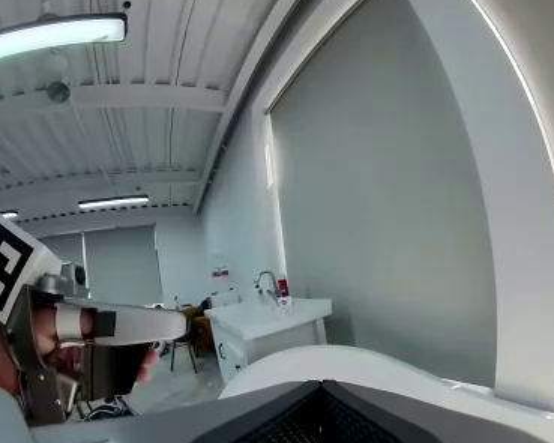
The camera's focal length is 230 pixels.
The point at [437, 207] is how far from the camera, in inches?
29.2in

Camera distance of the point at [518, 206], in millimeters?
390mm

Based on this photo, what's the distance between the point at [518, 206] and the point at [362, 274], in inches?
31.9in

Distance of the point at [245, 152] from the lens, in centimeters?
239.9cm

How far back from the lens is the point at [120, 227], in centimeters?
427.5cm

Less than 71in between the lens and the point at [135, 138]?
no

